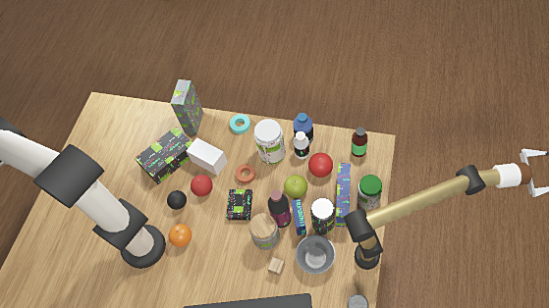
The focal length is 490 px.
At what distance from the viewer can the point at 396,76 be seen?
8.693 ft

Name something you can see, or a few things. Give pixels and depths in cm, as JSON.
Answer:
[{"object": "bottle", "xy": [303, 126], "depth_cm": 149.7}, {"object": "box", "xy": [187, 107], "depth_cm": 152.1}, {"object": "jar", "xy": [264, 231], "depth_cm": 135.1}]

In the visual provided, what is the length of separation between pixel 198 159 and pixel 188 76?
53.47 inches

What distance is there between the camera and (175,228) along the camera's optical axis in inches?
56.40

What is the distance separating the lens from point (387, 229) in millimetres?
2247

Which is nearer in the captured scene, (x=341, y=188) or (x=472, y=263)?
(x=341, y=188)

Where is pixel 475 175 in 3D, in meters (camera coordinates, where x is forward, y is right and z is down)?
(1.197, 0.504, 0.053)

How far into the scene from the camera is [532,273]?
6.830 ft

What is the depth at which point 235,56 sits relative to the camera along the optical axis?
9.261 feet

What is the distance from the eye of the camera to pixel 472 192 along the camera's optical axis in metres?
1.216

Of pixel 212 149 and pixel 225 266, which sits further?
pixel 212 149

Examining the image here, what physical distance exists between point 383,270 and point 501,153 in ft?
2.790

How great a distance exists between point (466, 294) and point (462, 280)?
2.46 inches

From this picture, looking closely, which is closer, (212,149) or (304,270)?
(304,270)

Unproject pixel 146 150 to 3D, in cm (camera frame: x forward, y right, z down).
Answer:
(156.1, -38.9, -1.2)

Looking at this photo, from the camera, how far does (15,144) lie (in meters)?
1.173

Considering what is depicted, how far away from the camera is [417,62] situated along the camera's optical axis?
8.792 feet

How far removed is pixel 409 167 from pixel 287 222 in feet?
3.742
